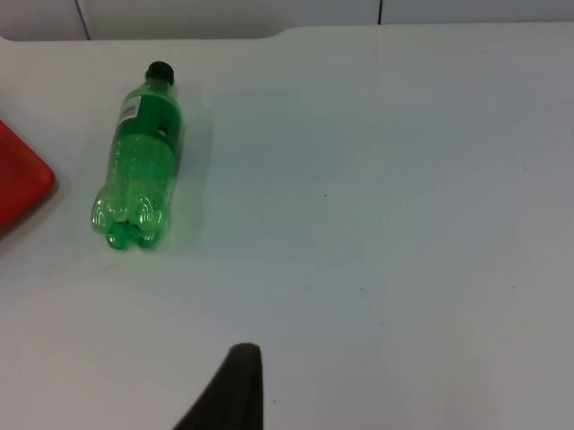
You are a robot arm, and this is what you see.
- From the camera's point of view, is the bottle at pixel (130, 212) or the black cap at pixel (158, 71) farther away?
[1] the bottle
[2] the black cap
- 2
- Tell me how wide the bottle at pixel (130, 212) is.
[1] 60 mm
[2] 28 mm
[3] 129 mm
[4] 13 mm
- 1
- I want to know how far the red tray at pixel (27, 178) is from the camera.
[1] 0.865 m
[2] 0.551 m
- 2
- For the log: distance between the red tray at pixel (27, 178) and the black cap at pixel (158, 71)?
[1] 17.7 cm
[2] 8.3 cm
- 1
